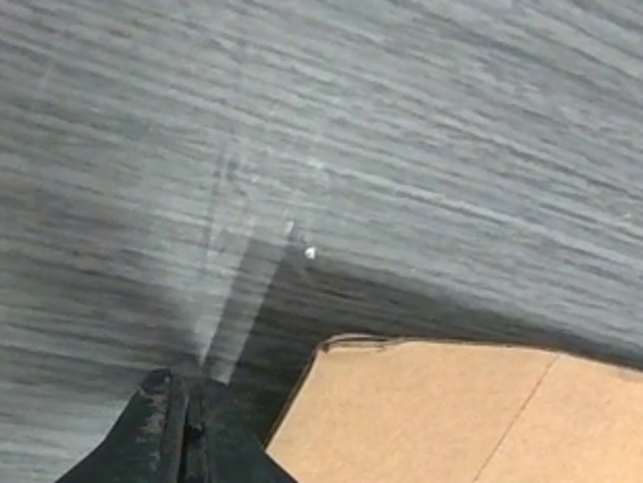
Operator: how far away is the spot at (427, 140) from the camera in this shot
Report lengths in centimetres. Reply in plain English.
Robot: The depth of the spot at (427, 140) is 15.0 cm.
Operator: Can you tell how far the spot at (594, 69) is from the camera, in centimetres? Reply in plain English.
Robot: Measured from the camera, the spot at (594, 69) is 15.8 cm away.
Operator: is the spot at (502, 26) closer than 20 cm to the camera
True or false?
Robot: True
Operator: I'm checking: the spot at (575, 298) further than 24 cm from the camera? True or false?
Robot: False
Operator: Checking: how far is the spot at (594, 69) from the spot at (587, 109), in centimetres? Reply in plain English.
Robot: The direct distance between the spot at (594, 69) and the spot at (587, 109) works out to 0.7 cm.
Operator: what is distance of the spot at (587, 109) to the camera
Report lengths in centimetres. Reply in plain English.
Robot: The depth of the spot at (587, 109) is 16.0 cm.
